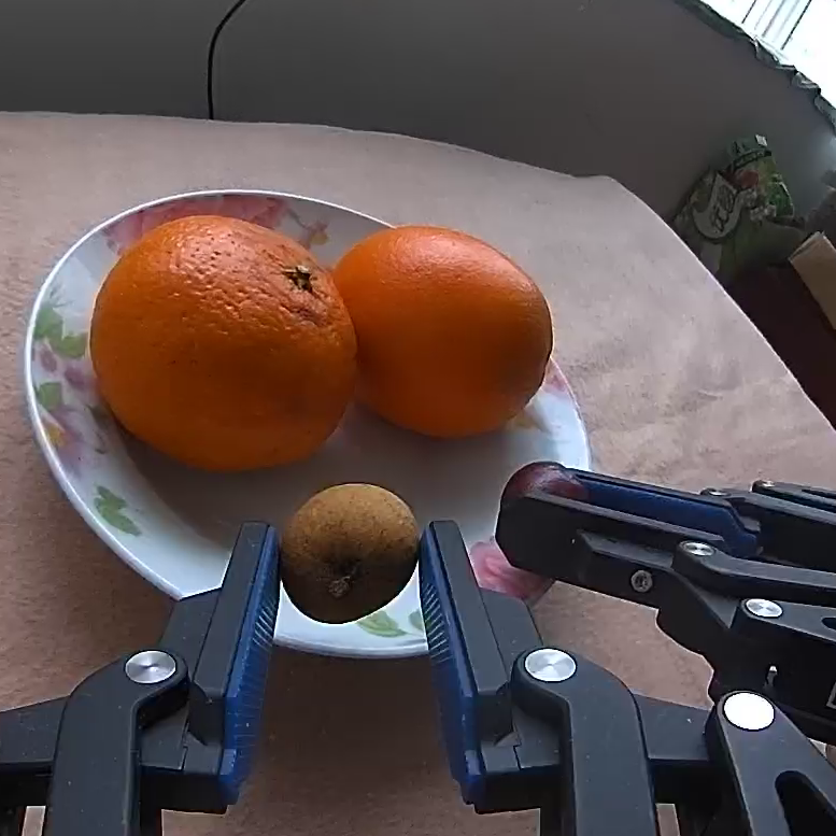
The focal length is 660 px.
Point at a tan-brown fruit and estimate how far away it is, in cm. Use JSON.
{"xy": [348, 547], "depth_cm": 11.3}
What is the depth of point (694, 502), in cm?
15.1
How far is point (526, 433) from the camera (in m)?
0.221
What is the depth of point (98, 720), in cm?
6.7
